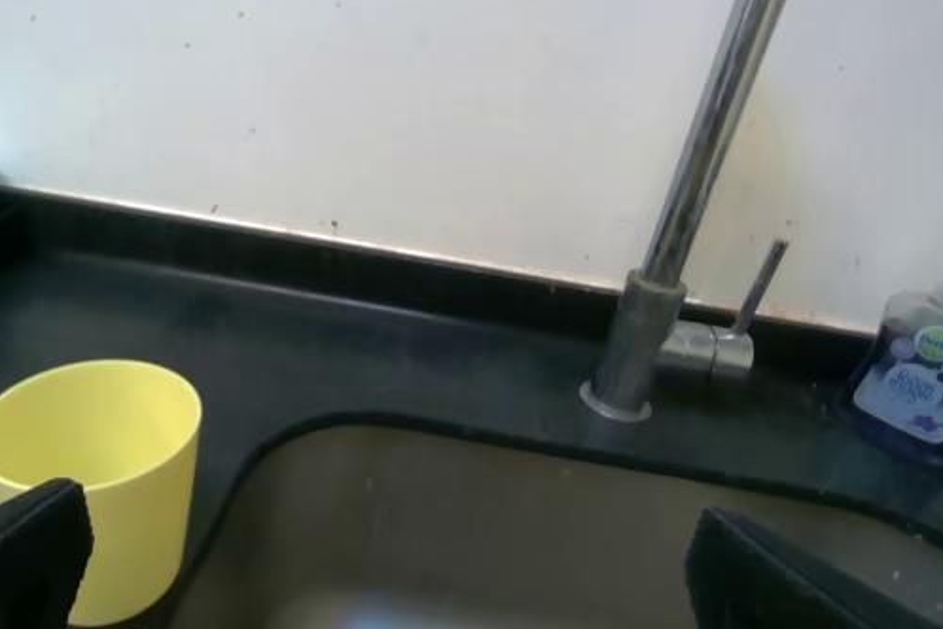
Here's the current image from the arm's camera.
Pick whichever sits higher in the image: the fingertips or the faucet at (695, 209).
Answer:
In the image, the faucet at (695, 209) appears higher than the fingertips.
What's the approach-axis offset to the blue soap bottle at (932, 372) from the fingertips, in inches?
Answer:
Still 10.0 inches.
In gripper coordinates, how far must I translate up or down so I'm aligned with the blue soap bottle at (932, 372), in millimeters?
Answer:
Move the gripper 140 millimeters down.
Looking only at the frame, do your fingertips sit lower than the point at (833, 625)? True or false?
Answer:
False.
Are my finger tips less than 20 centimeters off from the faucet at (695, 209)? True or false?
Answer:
false
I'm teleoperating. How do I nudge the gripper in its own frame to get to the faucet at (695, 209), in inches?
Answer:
It's 6.6 inches to the right, 1.5 inches down and 10.5 inches forward.
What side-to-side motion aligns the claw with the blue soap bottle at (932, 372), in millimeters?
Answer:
It's 333 millimeters to the right.
